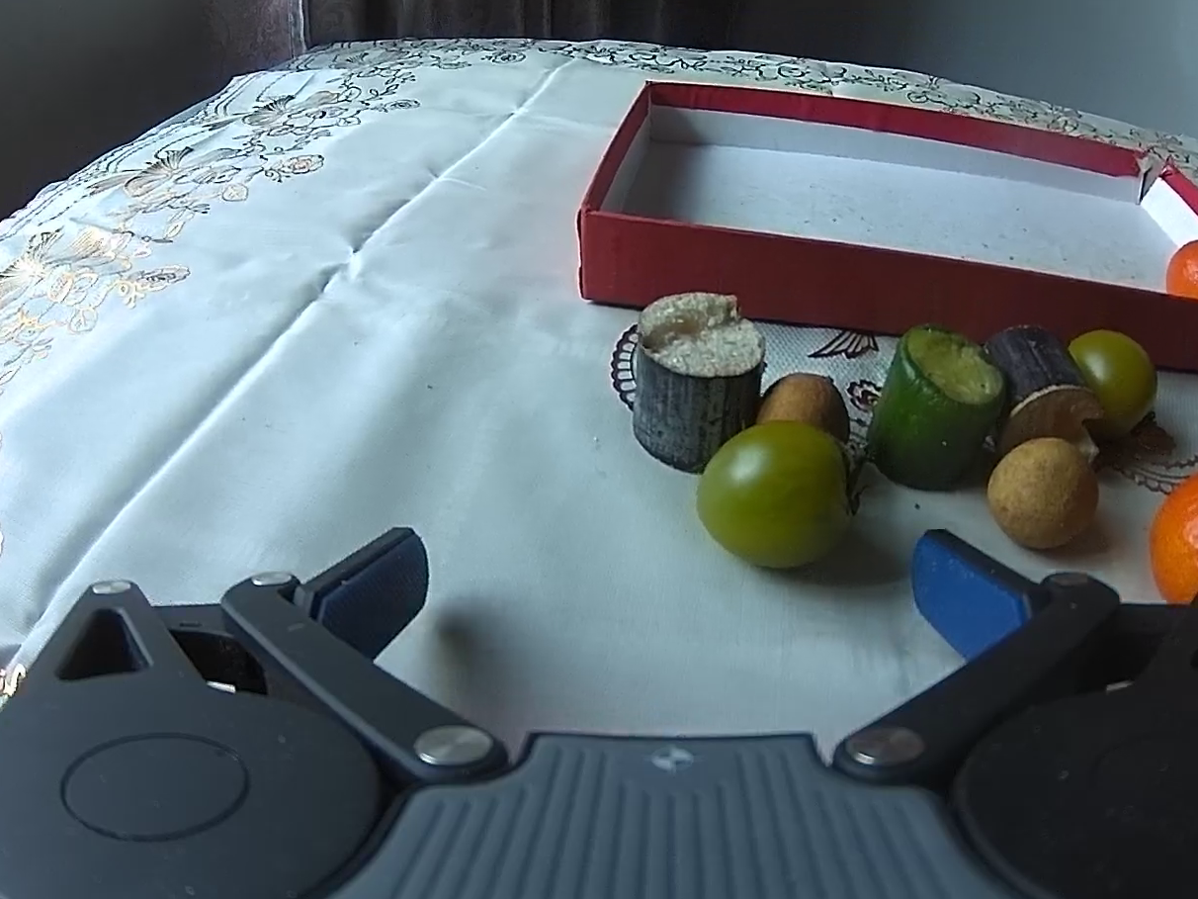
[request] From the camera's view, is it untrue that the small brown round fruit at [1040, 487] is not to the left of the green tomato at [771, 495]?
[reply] No
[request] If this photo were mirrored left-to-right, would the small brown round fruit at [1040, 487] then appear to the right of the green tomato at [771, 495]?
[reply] No
